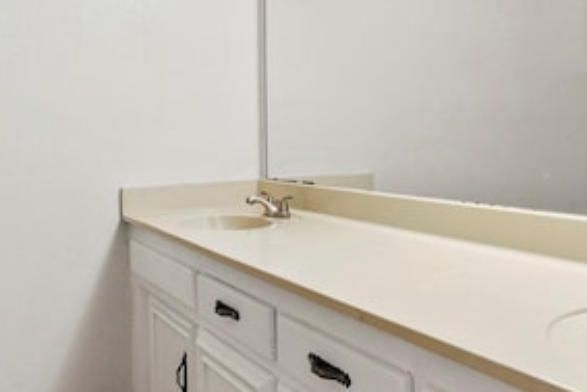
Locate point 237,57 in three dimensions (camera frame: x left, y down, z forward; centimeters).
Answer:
(21, -53, 241)

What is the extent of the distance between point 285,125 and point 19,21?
0.94 metres

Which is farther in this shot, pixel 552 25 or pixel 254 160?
pixel 254 160

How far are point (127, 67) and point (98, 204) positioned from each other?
19.0 inches

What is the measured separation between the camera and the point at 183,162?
2.36 metres

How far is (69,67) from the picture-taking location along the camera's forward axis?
2.15 meters

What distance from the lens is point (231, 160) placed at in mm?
2440

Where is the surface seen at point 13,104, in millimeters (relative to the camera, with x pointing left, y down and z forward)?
(893, -299, 2094)

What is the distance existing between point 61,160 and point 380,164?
3.49 feet

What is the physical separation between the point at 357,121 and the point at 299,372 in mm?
1027

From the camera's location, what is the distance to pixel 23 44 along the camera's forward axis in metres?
2.08

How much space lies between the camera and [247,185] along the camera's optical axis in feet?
8.10

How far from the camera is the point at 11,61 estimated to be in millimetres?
2076

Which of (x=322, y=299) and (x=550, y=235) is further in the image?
(x=550, y=235)

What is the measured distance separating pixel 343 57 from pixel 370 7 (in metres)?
0.20

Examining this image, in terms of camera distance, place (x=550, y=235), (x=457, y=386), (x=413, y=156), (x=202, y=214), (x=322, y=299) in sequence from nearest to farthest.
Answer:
(x=457, y=386)
(x=322, y=299)
(x=550, y=235)
(x=413, y=156)
(x=202, y=214)

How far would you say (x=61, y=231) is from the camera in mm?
2201

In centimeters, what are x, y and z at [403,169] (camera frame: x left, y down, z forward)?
(-33, -8, 186)

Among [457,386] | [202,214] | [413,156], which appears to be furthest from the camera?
[202,214]

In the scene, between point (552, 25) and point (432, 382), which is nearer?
point (432, 382)

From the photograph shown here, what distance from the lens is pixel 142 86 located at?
2.26 metres

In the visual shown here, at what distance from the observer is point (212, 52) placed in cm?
236

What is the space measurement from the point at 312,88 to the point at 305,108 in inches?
3.1
